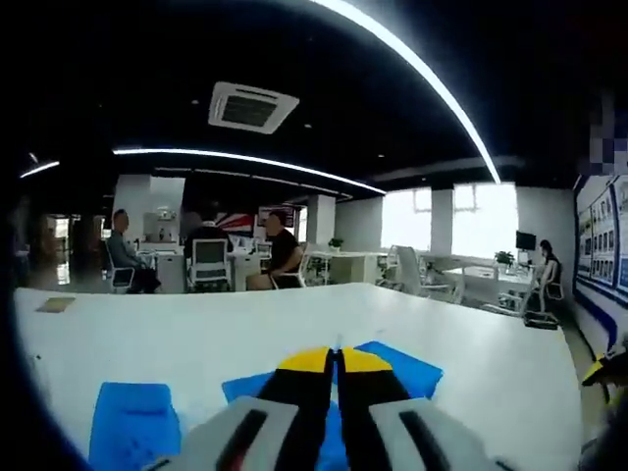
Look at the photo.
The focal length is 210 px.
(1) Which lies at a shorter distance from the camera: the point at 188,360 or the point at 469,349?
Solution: The point at 188,360
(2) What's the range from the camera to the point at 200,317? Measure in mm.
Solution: 534mm
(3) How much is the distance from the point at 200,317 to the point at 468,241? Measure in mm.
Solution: 4967mm
